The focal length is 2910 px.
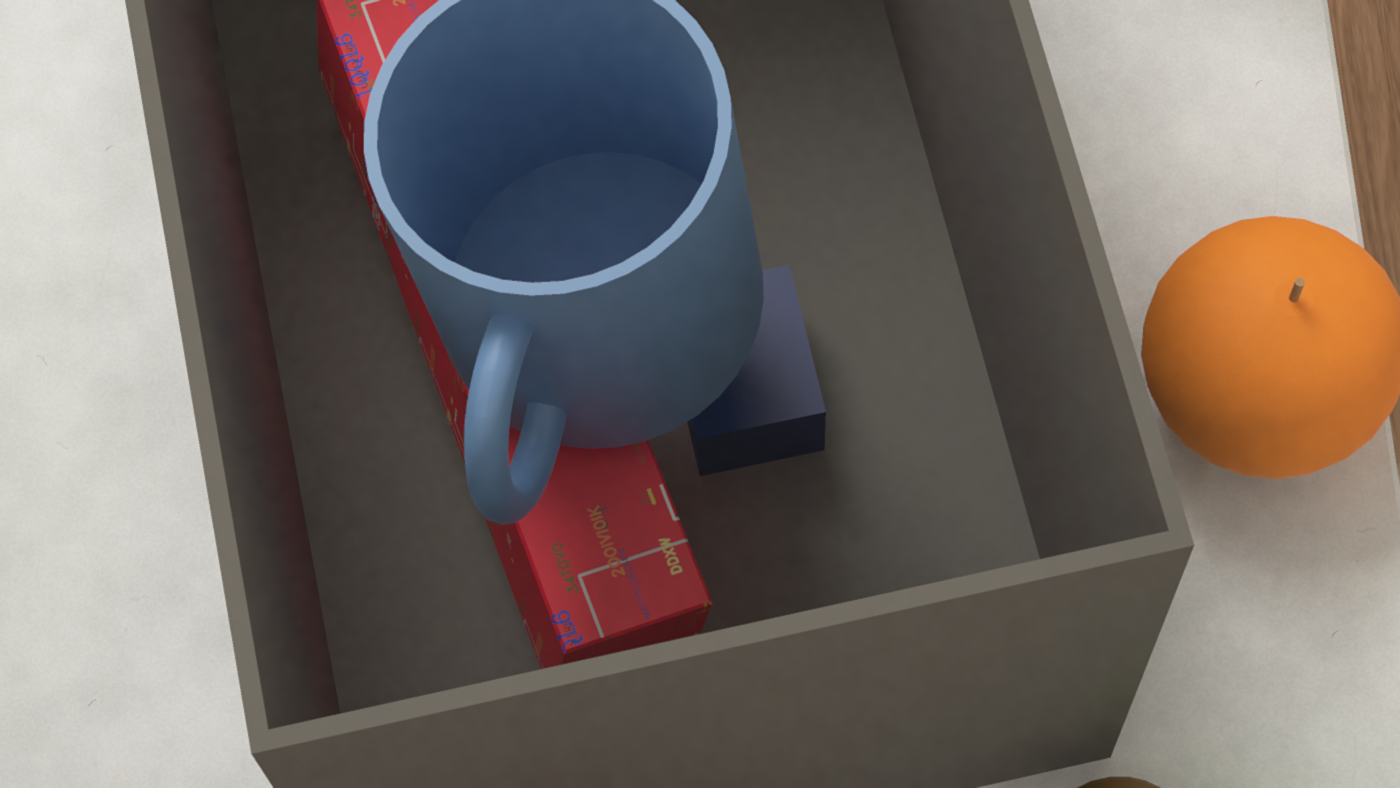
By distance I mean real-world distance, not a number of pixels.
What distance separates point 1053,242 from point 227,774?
267 millimetres

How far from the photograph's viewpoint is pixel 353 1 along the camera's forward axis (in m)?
0.77

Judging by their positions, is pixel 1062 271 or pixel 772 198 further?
pixel 772 198

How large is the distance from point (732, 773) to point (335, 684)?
5.23 inches

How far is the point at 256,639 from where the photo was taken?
0.61 metres

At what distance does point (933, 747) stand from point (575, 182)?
0.558 ft

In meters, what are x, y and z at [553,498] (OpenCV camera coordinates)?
(-0.037, 0.026, 0.728)

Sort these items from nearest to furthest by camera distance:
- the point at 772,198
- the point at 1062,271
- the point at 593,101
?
the point at 1062,271 < the point at 593,101 < the point at 772,198

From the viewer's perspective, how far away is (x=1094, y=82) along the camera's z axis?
84.0 cm

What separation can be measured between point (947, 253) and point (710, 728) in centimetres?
21.1

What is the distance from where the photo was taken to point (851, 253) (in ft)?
2.69

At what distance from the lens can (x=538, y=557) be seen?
72.2cm

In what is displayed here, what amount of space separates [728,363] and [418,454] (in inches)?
4.76

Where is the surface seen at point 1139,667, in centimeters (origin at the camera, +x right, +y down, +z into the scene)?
(10.4, 6.5, 68.8)

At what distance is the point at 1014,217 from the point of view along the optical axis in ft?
2.33

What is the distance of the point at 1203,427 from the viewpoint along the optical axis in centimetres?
75.6

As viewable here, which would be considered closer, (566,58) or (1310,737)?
(566,58)

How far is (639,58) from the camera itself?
693 millimetres

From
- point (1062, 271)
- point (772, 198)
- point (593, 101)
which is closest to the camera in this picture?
point (1062, 271)

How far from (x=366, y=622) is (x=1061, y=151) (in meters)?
0.25

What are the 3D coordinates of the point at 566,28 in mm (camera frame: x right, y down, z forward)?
(-32, -86, 687)

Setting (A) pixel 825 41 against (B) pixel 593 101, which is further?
(A) pixel 825 41

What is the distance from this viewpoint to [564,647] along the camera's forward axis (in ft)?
2.35
